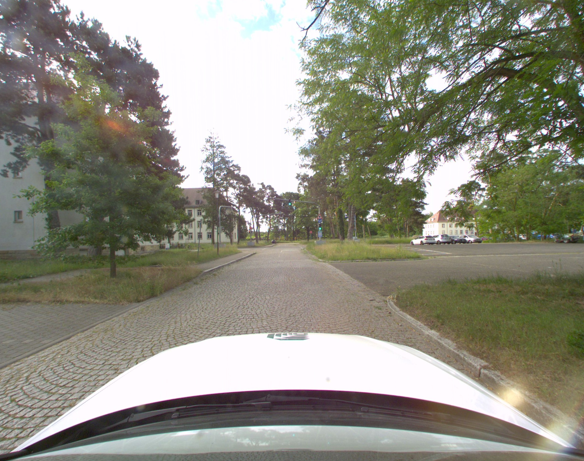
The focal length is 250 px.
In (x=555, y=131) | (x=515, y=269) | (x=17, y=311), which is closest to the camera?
(x=555, y=131)

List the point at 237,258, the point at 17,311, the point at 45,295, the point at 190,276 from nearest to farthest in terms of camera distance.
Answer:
the point at 17,311
the point at 45,295
the point at 190,276
the point at 237,258

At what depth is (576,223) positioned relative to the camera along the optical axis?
2480mm

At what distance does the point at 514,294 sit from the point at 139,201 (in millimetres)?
12363

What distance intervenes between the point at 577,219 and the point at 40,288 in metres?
11.6

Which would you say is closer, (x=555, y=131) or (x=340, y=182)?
(x=555, y=131)

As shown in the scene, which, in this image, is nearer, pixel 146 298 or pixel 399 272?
pixel 146 298

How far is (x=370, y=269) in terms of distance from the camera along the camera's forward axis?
11542mm

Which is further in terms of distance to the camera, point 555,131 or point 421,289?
point 421,289

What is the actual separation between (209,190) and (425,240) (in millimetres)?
39238

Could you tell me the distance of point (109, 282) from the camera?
28.1ft

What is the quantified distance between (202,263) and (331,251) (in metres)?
9.69

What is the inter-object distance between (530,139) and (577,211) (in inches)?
34.9

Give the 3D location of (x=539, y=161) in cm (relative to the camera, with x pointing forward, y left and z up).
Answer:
(810, -765, 211)

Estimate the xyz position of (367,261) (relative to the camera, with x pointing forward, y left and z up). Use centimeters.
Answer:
(1618, -479, -195)

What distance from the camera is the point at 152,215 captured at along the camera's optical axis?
10.8 m

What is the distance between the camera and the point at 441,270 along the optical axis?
1056 cm

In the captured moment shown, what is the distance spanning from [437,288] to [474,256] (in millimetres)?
13927

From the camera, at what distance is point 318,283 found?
27.5 feet

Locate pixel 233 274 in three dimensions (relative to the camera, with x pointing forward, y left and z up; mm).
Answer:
(11213, 2675, -1965)

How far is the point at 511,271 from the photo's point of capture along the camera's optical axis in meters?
10.0

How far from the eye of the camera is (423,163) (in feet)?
16.3

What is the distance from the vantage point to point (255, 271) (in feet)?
38.3
